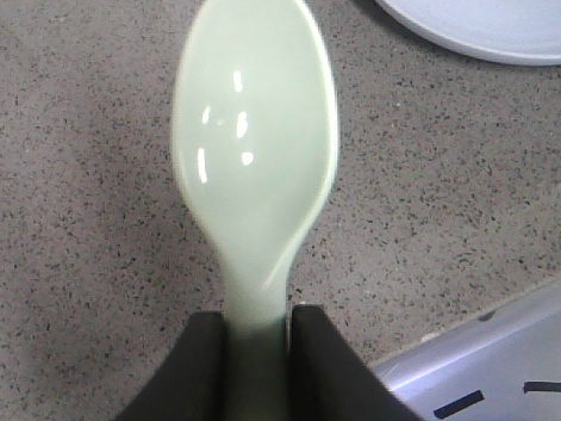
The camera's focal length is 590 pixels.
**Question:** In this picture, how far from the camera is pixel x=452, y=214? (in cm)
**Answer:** Maybe 31.0 cm.

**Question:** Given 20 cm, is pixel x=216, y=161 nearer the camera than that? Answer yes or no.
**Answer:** yes

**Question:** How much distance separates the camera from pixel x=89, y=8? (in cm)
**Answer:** Roughly 37.8 cm from the viewpoint.

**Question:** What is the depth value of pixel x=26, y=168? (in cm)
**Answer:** It's roughly 33.1 cm from the lens.

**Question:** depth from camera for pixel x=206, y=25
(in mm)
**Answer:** 121 mm.

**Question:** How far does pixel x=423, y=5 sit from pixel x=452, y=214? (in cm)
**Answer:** Around 13.3 cm, point to point.

